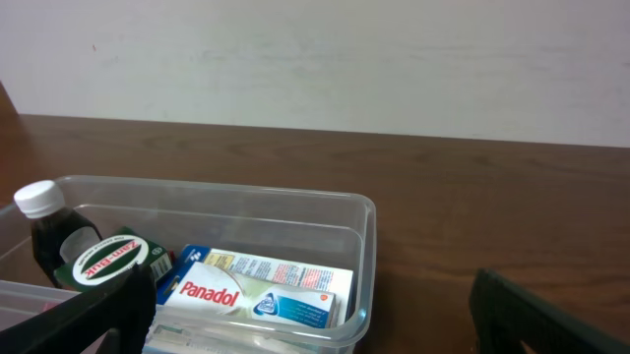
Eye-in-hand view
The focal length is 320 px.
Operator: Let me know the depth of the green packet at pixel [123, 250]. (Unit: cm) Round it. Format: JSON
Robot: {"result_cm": 27}
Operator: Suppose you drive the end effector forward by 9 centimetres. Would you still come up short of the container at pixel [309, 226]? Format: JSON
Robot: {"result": true}
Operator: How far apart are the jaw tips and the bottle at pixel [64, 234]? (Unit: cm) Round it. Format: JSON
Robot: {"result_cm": 28}
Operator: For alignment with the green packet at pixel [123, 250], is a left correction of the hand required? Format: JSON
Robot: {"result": true}
